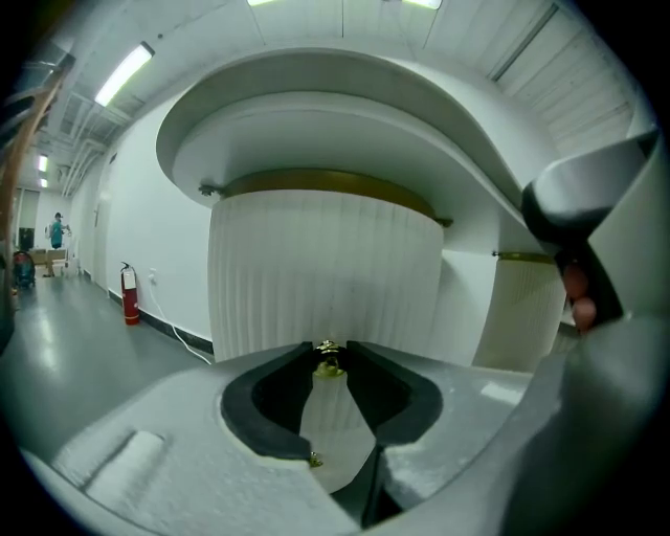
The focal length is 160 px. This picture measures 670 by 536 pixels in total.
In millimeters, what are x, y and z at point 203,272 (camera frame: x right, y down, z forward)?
(-717, 31, 725)

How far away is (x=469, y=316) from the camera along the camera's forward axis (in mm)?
686

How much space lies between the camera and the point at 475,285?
2.190ft

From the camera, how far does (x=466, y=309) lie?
0.683m

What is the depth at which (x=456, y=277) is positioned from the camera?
0.668m

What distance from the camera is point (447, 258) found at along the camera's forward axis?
2.160 ft

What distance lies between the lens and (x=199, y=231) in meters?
0.706

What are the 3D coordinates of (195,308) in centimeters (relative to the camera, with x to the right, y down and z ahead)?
(-83.1, 24.7, 75.2)

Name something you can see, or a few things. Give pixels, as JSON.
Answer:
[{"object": "small gold knob", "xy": [328, 362]}, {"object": "red fire extinguisher", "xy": [130, 297]}]

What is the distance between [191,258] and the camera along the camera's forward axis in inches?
28.39

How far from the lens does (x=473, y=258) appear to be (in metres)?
0.660
